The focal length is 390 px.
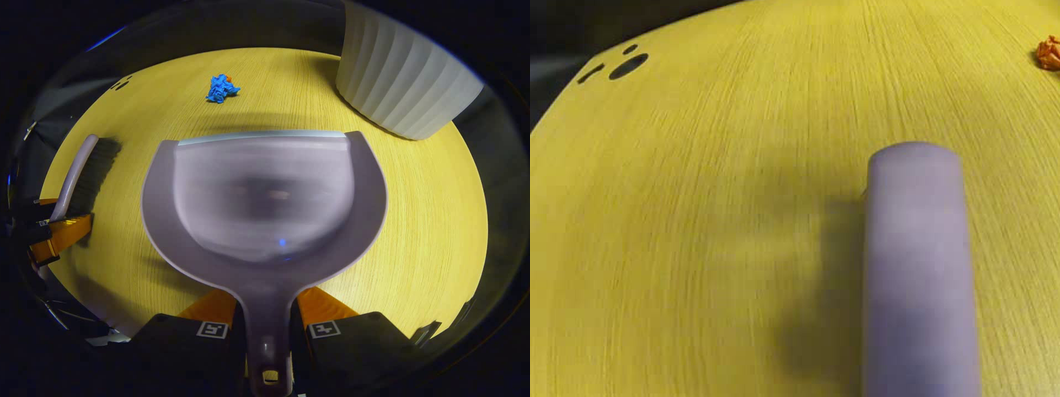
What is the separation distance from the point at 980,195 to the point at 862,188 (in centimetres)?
6.2

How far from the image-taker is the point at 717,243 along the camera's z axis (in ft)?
0.65

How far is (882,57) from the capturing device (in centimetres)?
27.9

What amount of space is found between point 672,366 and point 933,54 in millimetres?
296

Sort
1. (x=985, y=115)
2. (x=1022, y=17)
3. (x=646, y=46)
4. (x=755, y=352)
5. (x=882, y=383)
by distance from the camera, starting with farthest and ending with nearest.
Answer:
(x=646, y=46) > (x=1022, y=17) > (x=985, y=115) > (x=755, y=352) > (x=882, y=383)

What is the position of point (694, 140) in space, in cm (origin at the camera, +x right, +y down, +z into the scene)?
(-7.2, -4.7, 26.2)

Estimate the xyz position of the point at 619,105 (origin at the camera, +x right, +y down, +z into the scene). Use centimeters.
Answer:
(-18.1, -11.1, 34.3)

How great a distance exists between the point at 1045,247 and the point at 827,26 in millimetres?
302

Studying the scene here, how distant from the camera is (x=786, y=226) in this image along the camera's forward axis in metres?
0.19

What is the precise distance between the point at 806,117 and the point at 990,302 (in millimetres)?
172

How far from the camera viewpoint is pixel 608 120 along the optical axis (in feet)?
1.08

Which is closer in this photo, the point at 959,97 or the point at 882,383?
the point at 882,383

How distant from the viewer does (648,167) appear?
26.0 cm

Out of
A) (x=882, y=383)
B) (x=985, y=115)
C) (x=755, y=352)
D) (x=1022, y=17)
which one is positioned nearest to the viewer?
(x=882, y=383)

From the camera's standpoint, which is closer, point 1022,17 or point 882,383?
point 882,383

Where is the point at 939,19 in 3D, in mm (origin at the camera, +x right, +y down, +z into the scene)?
(121, -205, 312)

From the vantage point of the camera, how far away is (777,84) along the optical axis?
0.28 meters

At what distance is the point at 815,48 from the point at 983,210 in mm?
223

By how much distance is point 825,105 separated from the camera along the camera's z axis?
0.821 feet

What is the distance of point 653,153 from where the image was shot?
0.879 ft

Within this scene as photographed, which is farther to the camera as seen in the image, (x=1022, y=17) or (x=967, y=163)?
(x=1022, y=17)

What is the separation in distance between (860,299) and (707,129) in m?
0.18

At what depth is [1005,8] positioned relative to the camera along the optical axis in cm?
31.7
